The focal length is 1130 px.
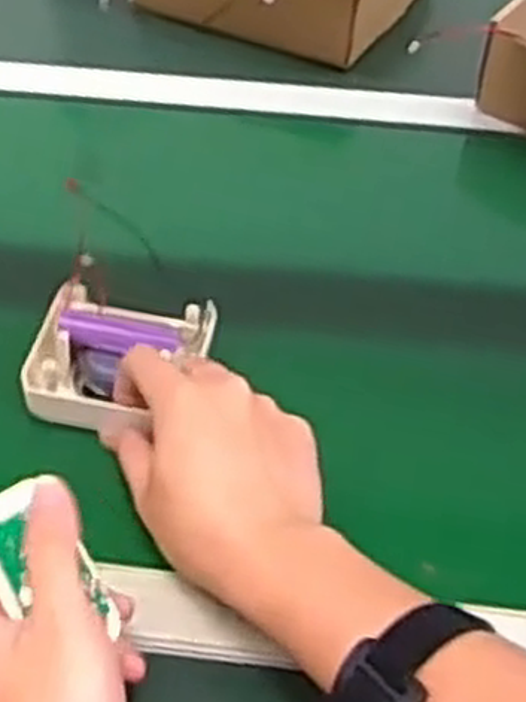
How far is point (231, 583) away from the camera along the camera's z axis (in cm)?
48.9

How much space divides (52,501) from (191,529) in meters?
0.073

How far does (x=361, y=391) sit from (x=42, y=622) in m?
0.385

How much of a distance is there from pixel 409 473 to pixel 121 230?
0.268 meters

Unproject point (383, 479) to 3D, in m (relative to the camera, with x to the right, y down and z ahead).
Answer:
(0.081, 0.086, 0.789)

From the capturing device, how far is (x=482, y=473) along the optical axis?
76.7 centimetres

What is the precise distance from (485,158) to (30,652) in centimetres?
61.0

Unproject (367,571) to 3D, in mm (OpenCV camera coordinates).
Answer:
(42, 89, 480)

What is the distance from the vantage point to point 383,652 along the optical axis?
0.434 metres

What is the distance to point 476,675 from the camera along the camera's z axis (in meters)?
0.424

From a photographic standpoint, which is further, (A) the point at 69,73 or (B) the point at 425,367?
(A) the point at 69,73

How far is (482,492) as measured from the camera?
0.772 meters

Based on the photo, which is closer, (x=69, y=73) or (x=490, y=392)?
(x=490, y=392)

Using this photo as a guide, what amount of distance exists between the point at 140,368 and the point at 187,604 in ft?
0.365

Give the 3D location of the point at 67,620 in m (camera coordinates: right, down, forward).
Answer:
(-0.072, 0.099, 0.426)

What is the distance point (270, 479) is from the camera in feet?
1.683

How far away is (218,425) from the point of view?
519 mm

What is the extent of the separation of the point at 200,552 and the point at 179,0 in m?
0.525

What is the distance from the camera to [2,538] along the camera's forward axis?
47.2cm

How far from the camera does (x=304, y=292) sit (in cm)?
77.3
